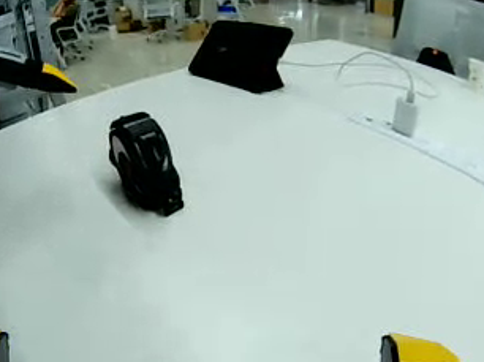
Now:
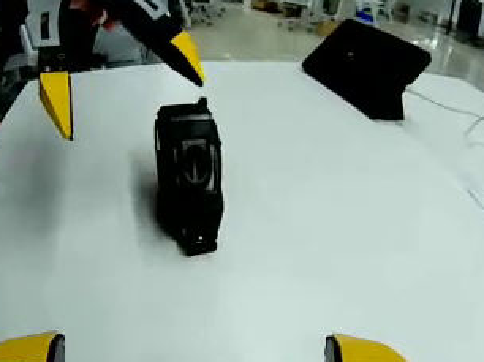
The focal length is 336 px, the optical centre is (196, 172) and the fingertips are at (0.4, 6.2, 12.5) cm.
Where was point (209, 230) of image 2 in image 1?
[175, 193]
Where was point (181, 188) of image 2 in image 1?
[149, 169]
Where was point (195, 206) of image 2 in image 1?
[161, 177]
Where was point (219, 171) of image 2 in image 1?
[168, 152]
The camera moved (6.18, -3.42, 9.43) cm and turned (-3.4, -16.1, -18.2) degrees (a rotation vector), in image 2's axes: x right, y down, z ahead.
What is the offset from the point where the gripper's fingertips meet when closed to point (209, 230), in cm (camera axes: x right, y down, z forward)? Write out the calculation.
In image 1: (175, 193)
Lens distortion: small
With the camera's turn undone = (175, 193) rotated by (3.4, 16.1, 18.2) degrees = (266, 181)
Disparity in x = 266 − 209 = 57 px
Pixels from centre = 266 − 196 = 70 px
Depth = (focal length × move right − pixels from centre × move ahead) / disparity = (336 × 6.18 − 70 × 9.43) / 57 = (2076.48 − 660.1) / 57 = 1416.38 / 57 = 24.8 cm
Right of the camera = (x − centre x) × depth / focal length = (209 − 196) × 24.8 / 336 = 1.0 cm
Down from the camera = (y − centre y) × depth / focal length = (230 − 172) × 24.8 / 336 = 4.3 cm
Offset = (right, down, depth) − fingertips = (1.0, 4.3, 24.8) − (0.4, 6.2, 12.5) = (0.6, -1.9, 12.3) cm
Between the fingers? no
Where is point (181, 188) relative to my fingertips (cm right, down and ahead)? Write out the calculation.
In image 1: (149, 169)
Lens distortion: small
With the camera's turn undone = (149, 169) rotated by (3.4, 16.1, 18.2) degrees = (249, 150)
Disparity in x = 249 − 181 = 68 px
Pixels from centre = 249 − 196 = 53 px
Depth = (focal length × move right − pixels from centre × move ahead) / disparity = (336 × 6.18 − 53 × 9.43) / 68 = (2076.48 − 499.79) / 68 = 1576.69 / 68 = 23.2 cm
Right of the camera = (x − centre x) × depth / focal length = (181 − 196) × 23.2 / 336 = -1.0 cm
Down from the camera = (y − centre y) × depth / focal length = (188 − 172) × 23.2 / 336 = 1.1 cm
Offset = (right, down, depth) − fingertips = (-1.0, 1.1, 23.2) − (0.4, 6.2, 12.5) = (-1.4, -5.1, 10.7) cm
Between the fingers? no
